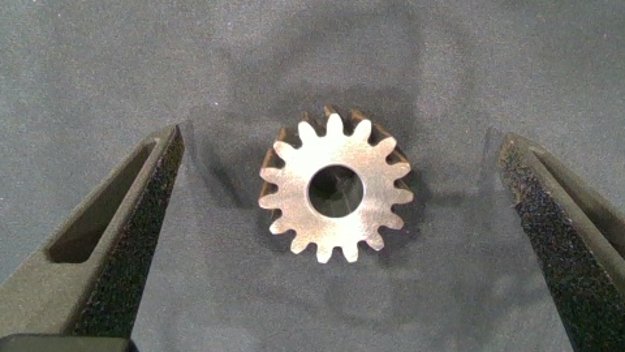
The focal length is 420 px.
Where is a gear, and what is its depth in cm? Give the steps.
Location: (333, 187)
Endpoints: (278, 137), (379, 227)
Apparent span = sqrt((379 - 278)^2 + (227 - 137)^2) = 135 px
Real span ≈ 3.9 cm
Depth = focal length * real span / apparent span = 420 * 3.9 / 135 = 12.1 cm
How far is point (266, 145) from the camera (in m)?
0.14
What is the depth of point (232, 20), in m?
0.13
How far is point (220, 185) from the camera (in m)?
0.14
